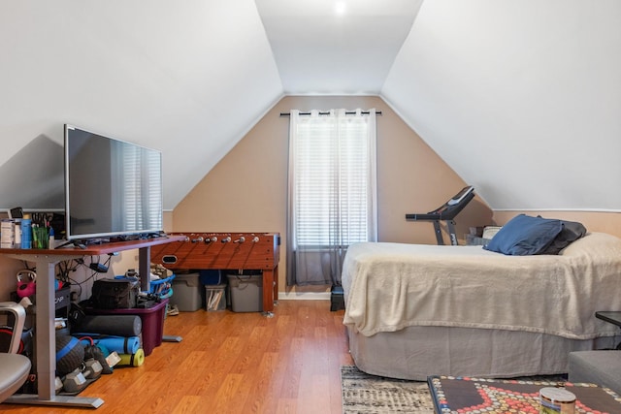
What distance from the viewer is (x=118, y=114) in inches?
98.0

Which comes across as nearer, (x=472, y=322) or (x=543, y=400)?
(x=543, y=400)

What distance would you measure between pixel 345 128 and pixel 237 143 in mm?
1330

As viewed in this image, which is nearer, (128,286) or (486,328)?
(486,328)

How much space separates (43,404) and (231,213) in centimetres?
275

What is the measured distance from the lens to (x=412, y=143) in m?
4.54

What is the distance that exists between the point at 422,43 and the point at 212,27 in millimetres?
1598

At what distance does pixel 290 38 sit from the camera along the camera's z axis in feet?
10.3

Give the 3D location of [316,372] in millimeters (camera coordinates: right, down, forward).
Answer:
(42, 1108, 2504)

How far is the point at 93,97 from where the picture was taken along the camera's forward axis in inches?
85.3

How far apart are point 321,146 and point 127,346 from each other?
113 inches

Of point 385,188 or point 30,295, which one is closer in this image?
point 30,295

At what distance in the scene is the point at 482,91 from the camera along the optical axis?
9.01ft

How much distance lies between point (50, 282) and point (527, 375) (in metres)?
2.90

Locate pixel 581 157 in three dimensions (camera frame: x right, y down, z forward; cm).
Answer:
(175, -32, 241)

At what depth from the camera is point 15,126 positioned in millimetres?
1911

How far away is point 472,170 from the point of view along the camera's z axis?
13.3 feet

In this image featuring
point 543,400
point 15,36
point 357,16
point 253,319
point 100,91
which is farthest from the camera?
point 253,319

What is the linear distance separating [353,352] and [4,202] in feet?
8.02

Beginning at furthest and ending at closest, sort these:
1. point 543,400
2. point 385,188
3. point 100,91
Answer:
point 385,188
point 100,91
point 543,400

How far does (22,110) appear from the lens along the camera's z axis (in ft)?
6.11

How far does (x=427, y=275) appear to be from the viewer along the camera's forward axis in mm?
2326

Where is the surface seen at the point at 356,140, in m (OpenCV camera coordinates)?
(0.55, -0.79, 4.45)
